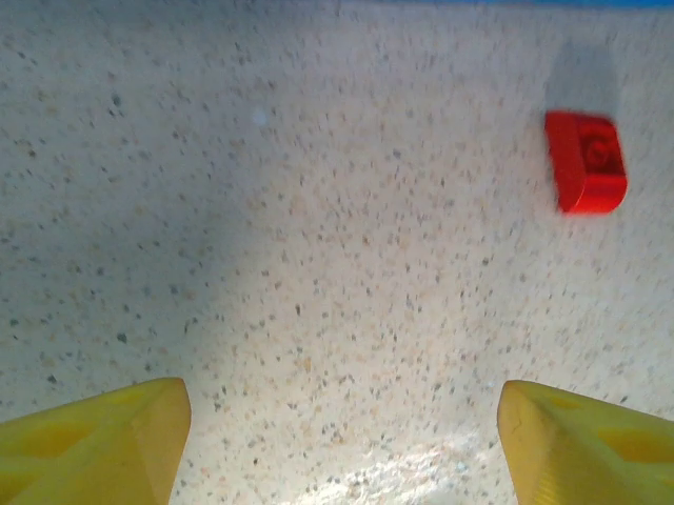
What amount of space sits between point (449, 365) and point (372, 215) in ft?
0.274

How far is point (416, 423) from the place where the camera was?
0.191m

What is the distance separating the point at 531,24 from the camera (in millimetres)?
265

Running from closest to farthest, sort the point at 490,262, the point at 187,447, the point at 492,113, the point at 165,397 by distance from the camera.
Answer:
the point at 165,397
the point at 187,447
the point at 490,262
the point at 492,113

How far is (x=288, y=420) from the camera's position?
0.176 m

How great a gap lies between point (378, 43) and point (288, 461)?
0.218 metres

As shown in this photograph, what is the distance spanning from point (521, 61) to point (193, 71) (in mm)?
198

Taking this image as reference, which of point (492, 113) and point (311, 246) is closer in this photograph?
point (311, 246)

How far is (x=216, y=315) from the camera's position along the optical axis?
6.94 inches

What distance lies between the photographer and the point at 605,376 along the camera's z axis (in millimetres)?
225

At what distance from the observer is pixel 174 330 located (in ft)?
0.560

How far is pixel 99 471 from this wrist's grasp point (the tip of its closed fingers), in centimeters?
4.9

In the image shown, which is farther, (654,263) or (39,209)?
(654,263)

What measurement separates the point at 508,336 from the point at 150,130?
20.2 centimetres

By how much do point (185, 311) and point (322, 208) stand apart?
78 mm

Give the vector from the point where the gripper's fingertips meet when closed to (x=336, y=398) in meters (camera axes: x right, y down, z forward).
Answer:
(-0.001, 0.031, 0.090)

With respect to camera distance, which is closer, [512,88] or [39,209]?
[39,209]

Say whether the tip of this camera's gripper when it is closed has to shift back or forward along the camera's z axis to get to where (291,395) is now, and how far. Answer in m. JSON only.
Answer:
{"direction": "forward", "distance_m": 0.085}

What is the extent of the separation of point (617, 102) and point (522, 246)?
137mm

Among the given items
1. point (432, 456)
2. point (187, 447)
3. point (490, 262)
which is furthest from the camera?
point (490, 262)

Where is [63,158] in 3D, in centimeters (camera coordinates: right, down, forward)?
(-11.6, -4.0, 17.2)

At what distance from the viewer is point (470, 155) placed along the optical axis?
0.754 ft

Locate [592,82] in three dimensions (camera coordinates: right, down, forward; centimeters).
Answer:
(17.0, -11.3, 26.9)

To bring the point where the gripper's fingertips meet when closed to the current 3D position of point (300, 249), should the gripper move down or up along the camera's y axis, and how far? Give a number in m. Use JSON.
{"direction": "up", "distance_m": 0.035}

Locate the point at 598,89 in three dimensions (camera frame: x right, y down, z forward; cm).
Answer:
(17.4, -10.8, 26.9)

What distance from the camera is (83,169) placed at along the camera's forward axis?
0.570ft

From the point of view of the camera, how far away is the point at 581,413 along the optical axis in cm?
7.2
